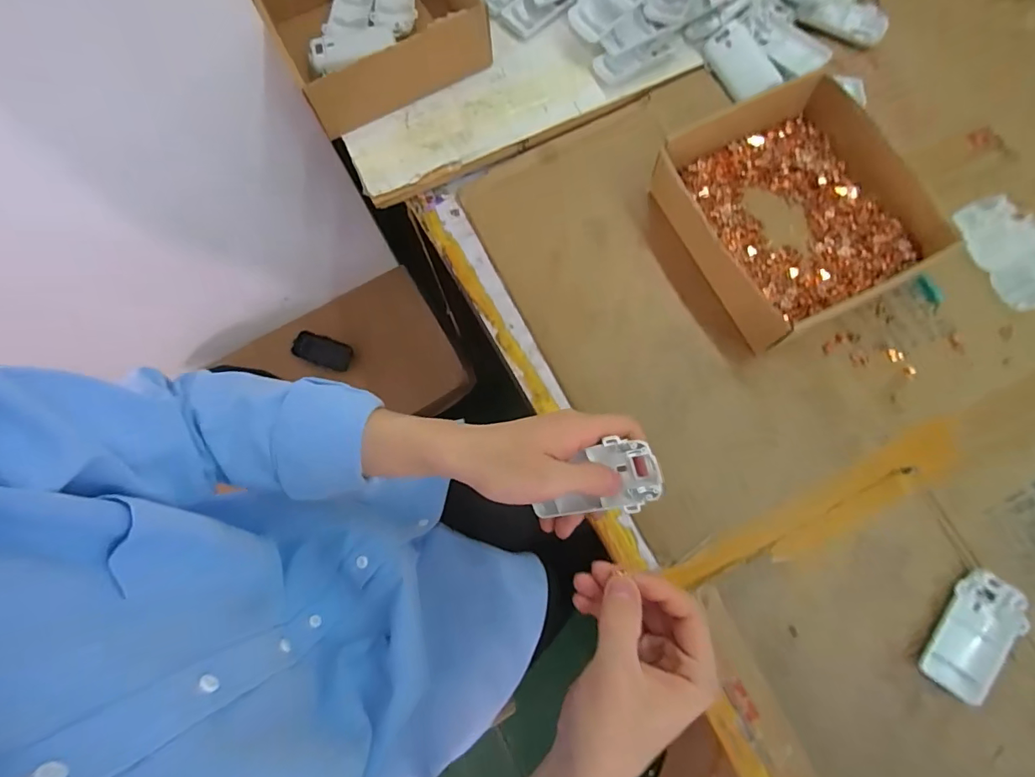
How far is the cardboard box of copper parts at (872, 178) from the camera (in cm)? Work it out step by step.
Edges: (732, 108), (859, 306)
Physical span ≈ 22.2 cm
Span in the image = √((859 - 732)² + (306 - 108)²) = 235 px
Focal length ≈ 490 px
Distance from the camera = focal length × physical span / span in the image = 490 × 22.2 / 235 = 46.3 cm
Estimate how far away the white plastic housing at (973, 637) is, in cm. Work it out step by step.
Edges: (1008, 583), (942, 688)
Physical span ≈ 9.8 cm
Span in the image = √((1008 - 942)² + (688 - 583)²) = 124 px
Distance from the camera = focal length × physical span / span in the image = 490 × 9.8 / 124 = 38.7 cm
